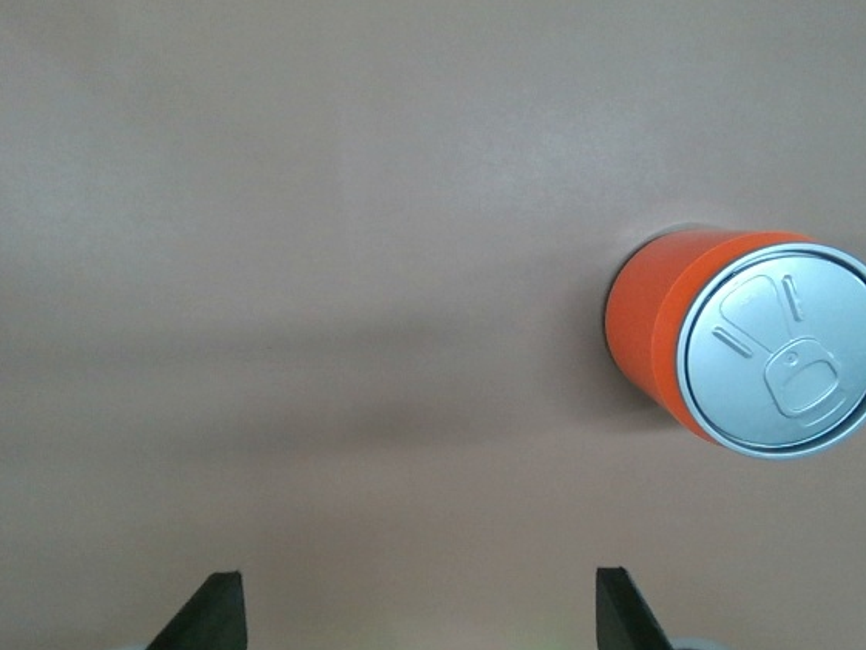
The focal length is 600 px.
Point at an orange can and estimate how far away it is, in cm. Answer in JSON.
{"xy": [760, 335], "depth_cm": 43.4}
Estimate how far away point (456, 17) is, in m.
0.577
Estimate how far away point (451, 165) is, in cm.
60.7
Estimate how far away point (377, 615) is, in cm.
72.2
